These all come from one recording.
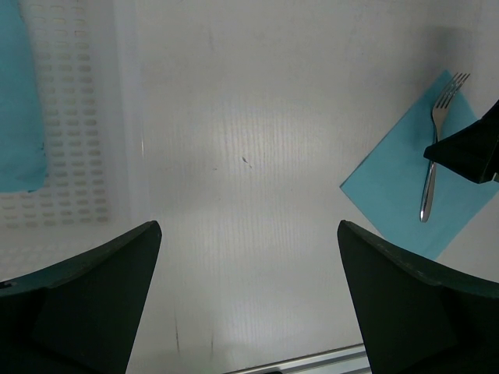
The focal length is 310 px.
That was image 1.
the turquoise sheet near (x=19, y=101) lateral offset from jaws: Left: 18.2 cm
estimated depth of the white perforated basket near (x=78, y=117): 28.1 cm
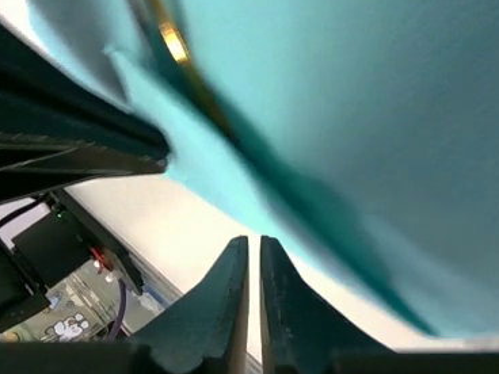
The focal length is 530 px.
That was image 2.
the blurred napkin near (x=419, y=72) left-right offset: Right: 3.0 cm
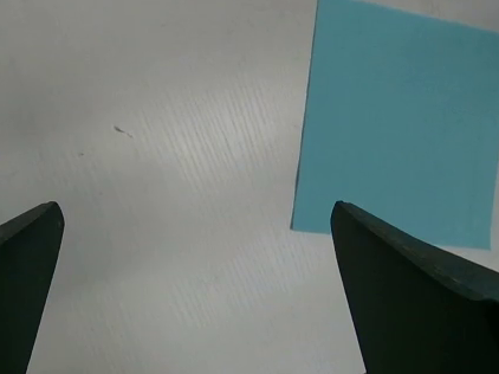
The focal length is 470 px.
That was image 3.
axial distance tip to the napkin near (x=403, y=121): 20.3 cm
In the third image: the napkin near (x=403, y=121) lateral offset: Right: 18.1 cm
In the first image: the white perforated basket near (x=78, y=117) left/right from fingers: Left: 15.8 cm
